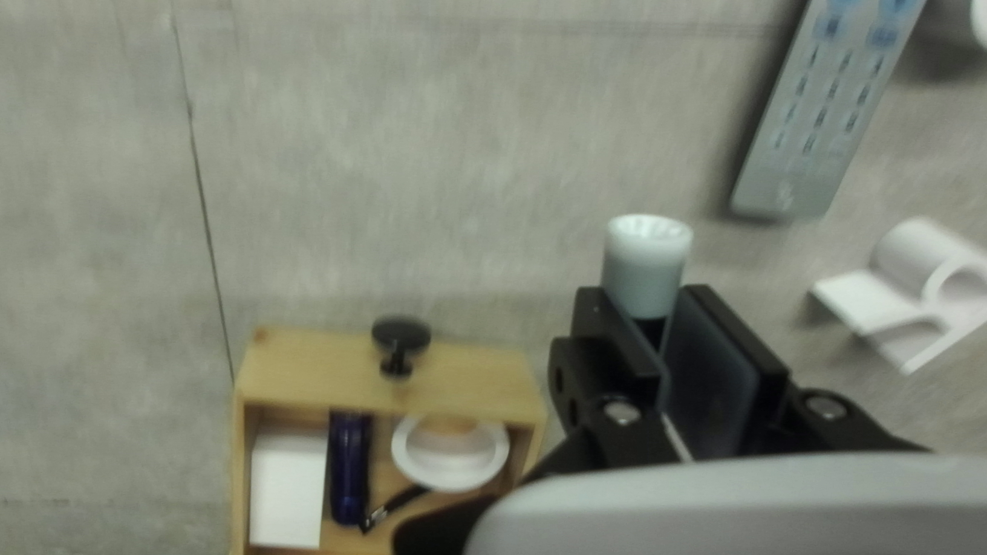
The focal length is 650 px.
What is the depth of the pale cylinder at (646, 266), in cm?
14.8
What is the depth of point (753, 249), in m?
0.349
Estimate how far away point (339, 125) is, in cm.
30.8
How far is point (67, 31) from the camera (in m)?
0.283
